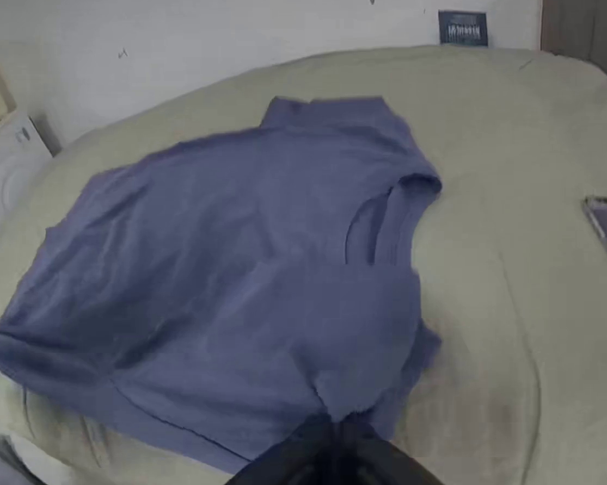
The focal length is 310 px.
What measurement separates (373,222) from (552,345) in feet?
0.61

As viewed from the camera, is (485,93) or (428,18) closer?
(485,93)

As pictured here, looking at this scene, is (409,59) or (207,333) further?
(409,59)

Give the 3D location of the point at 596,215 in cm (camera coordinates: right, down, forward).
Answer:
(29.9, -4.1, 22.3)

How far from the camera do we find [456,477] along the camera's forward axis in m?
0.13

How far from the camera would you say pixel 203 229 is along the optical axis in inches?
13.47

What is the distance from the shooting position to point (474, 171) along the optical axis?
12.08 inches

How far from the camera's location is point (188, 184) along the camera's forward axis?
1.358ft

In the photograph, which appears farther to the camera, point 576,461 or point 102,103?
point 102,103

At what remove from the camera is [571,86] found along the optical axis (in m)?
0.42

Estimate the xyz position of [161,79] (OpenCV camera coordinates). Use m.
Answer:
(-0.593, -0.683, 1.107)

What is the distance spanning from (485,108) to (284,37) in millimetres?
854

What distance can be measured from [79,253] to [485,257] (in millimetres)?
513

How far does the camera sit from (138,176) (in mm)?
487

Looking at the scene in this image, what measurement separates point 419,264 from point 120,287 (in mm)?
315

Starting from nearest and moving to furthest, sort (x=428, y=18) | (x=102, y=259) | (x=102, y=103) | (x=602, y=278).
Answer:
(x=602, y=278) → (x=102, y=259) → (x=428, y=18) → (x=102, y=103)

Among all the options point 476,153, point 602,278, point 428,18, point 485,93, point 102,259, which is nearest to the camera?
point 602,278

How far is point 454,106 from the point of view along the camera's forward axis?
1.388ft

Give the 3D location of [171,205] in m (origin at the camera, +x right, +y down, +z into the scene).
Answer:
(-0.176, -0.052, 0.392)

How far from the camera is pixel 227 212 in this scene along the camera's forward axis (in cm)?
35.0

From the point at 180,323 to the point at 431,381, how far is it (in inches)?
8.39

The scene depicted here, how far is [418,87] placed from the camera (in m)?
0.51

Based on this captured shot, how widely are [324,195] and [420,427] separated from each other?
0.24 meters
